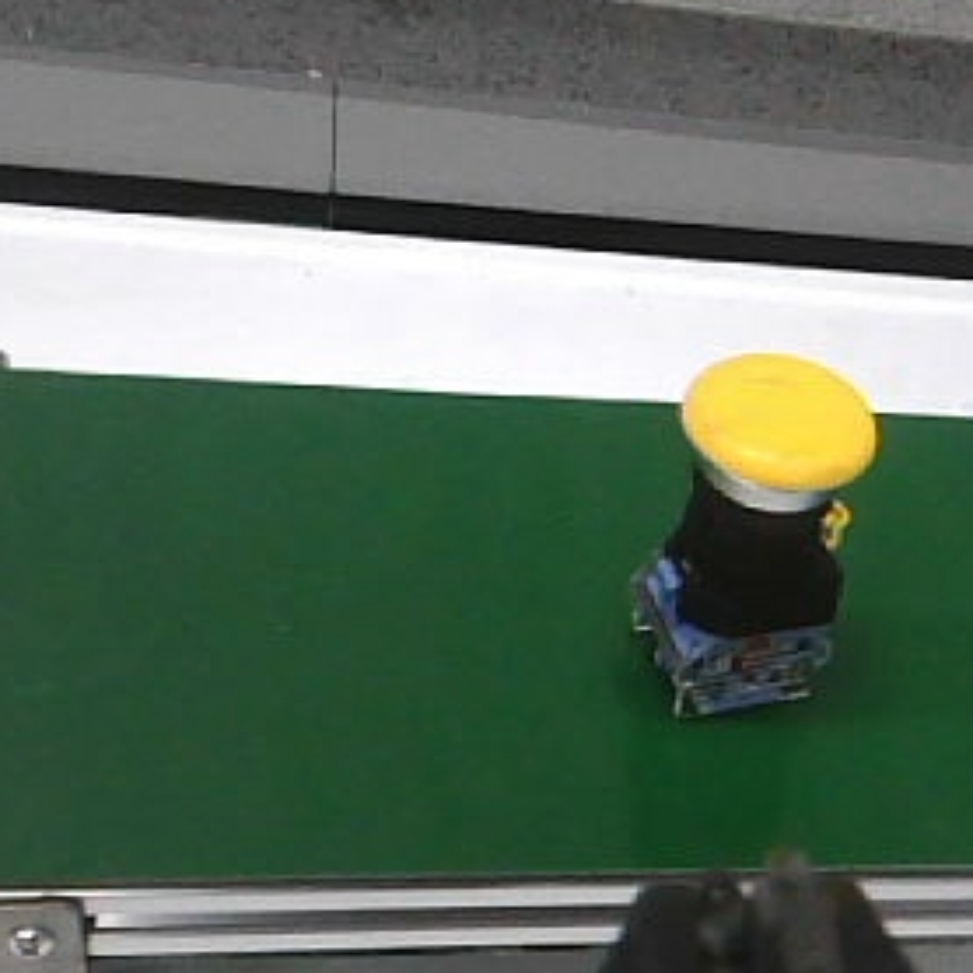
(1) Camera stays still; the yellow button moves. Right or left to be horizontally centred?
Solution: left
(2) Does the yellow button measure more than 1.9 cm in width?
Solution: yep
